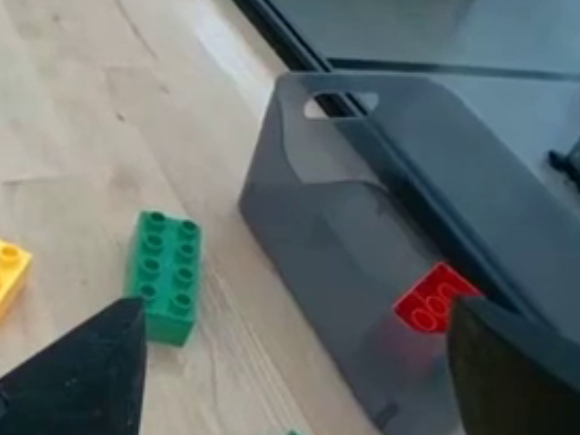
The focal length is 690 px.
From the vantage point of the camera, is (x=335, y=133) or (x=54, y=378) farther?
(x=335, y=133)

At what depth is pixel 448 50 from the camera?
2.98 metres

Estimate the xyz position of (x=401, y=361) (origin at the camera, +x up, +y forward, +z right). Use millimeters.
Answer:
(-63, 309, 48)

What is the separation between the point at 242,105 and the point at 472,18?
317.8 centimetres

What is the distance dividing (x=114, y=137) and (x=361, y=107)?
0.485 ft

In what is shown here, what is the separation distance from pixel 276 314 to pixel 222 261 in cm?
4.0

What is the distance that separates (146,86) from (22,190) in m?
0.14

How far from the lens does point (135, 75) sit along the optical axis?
45.4cm

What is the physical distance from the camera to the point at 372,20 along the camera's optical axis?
2903mm

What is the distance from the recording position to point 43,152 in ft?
1.21

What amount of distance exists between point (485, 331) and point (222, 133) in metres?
0.37

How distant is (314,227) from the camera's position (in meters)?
0.34

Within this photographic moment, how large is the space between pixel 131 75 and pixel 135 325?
383 mm

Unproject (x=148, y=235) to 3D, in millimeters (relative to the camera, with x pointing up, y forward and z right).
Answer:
(-9, 326, -68)

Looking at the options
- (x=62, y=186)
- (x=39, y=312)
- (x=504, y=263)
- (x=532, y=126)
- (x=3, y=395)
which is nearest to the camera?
(x=3, y=395)

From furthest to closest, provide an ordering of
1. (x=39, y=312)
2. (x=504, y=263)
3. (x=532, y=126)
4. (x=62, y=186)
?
(x=532, y=126) > (x=504, y=263) > (x=62, y=186) > (x=39, y=312)

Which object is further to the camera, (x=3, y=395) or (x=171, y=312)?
(x=171, y=312)

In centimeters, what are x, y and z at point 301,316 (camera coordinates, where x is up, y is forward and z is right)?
(-5.1, 36.1, 0.5)

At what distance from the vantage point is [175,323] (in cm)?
30.3

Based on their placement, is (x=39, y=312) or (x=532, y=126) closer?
(x=39, y=312)

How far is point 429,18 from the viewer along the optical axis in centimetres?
317.1

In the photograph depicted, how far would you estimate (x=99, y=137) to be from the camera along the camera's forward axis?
39.5 centimetres

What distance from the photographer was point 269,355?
0.34 metres
